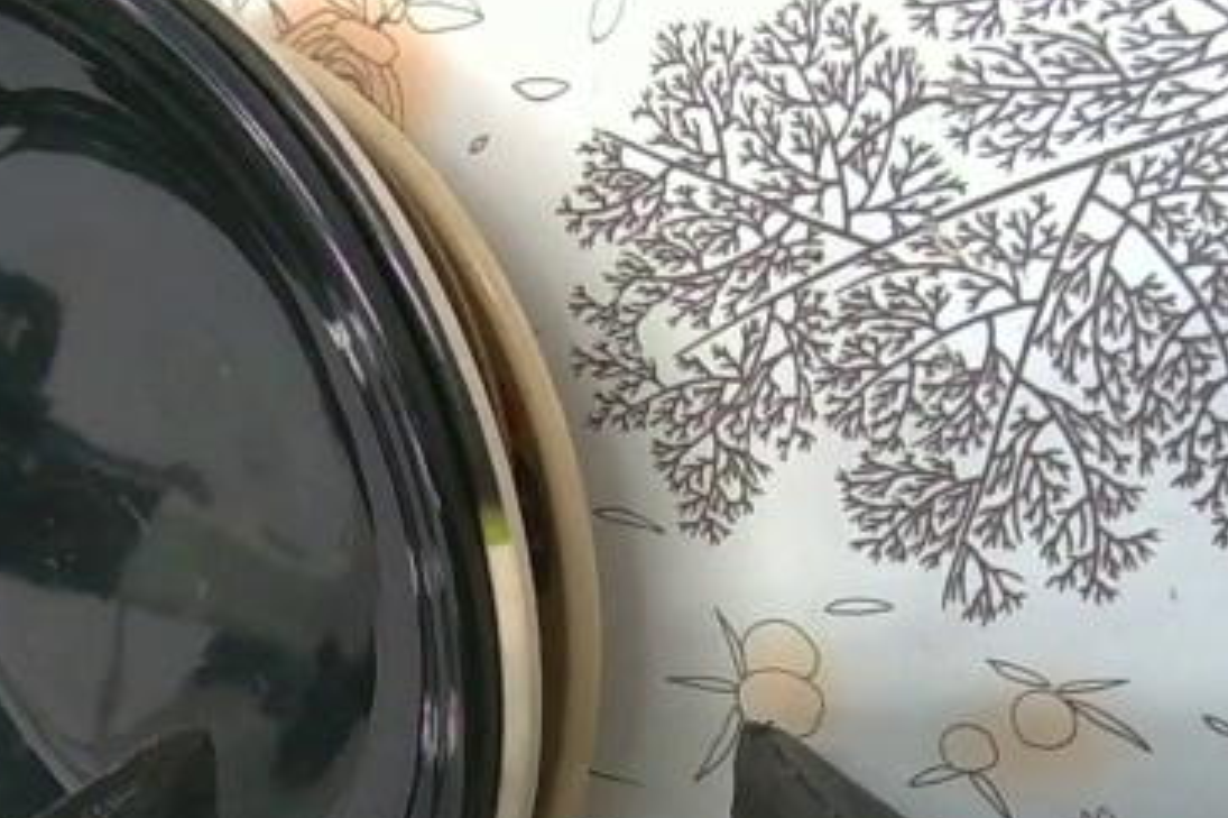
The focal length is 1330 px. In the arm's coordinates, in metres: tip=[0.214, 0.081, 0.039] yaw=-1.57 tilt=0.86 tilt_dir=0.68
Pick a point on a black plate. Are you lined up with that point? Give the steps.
Black plate: at (116, 452)
Where the gripper would land if lowered straight down: (473, 757)
Gap right in the picture ≈ -0.069 m
Gap up in the picture ≈ 0.028 m
Picture right, in the arm's axes = (cos(yaw), sin(yaw)) = (cos(-1.57), sin(-1.57)) = (0.001, -1.000)
Picture up, in the arm's axes = (-sin(yaw), cos(yaw)) = (1.000, 0.001)
Move = gap right * picture right + gap up * picture up = -0.069 * (0.001, -1.000) + 0.028 * (1.000, 0.001) = (0.028, 0.069) m
Goal = tip + move = (0.214, 0.081) + (0.028, 0.069) = (0.242, 0.150) m
Distance to move = sqrt(0.028^2 + 0.069^2) = 0.074 m
Lined up (within 0.02 m)? 0.074 >= 0.02, so no
